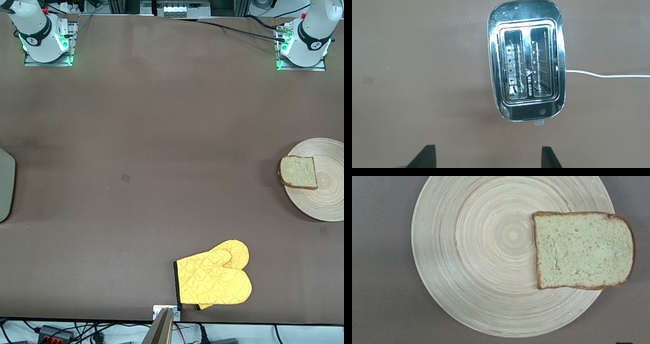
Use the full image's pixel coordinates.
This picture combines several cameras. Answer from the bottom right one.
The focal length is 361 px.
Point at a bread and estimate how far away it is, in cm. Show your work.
Pixel: (584, 251)
Endpoints: (536, 250), (634, 250)
Apparent span = 634 - 536 = 98 px
True span ~ 14.0 cm
Distance = focal length * true span / apparent span = 361 * 14.0 / 98 = 51.6 cm
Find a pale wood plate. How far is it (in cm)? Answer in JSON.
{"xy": [475, 240], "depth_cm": 55.3}
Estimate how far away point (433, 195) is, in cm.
52.6
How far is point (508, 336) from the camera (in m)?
0.54
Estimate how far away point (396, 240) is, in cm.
56.6
